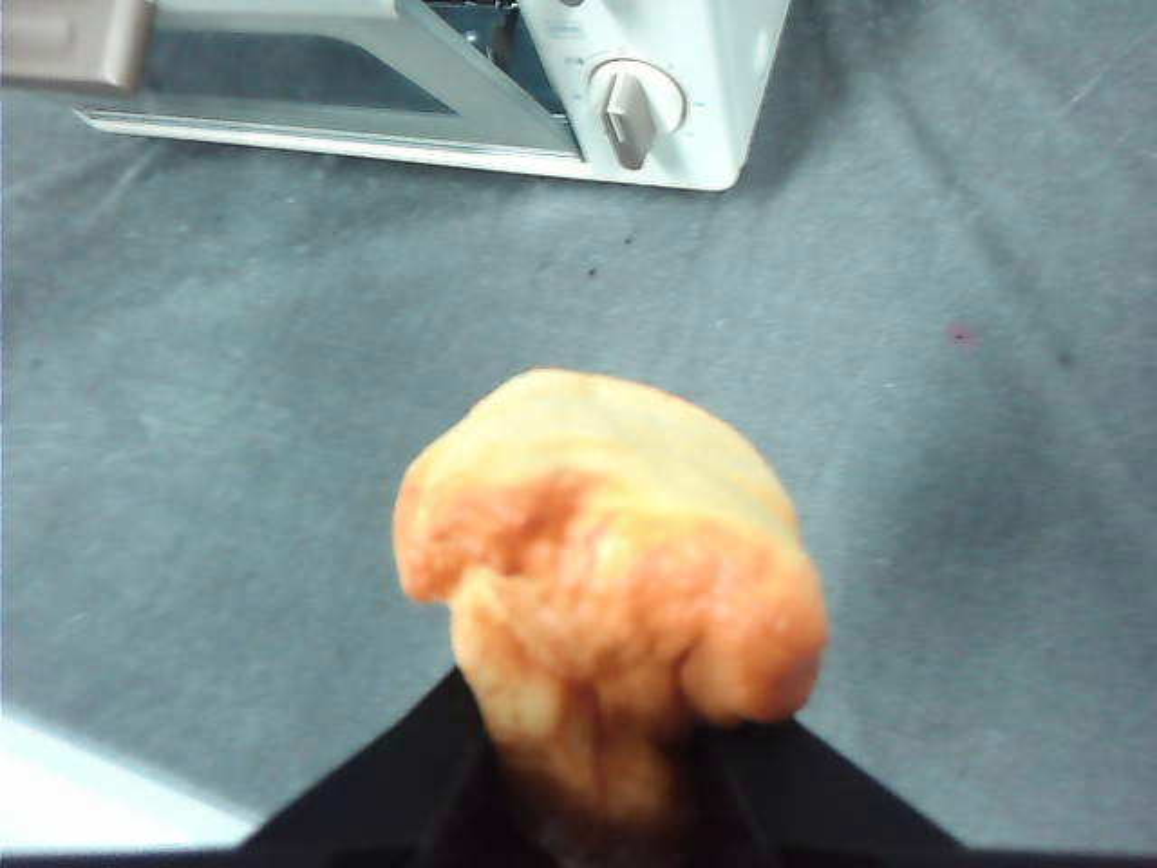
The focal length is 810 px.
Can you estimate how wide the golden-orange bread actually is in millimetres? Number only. 42
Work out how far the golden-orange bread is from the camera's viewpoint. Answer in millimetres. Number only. 78
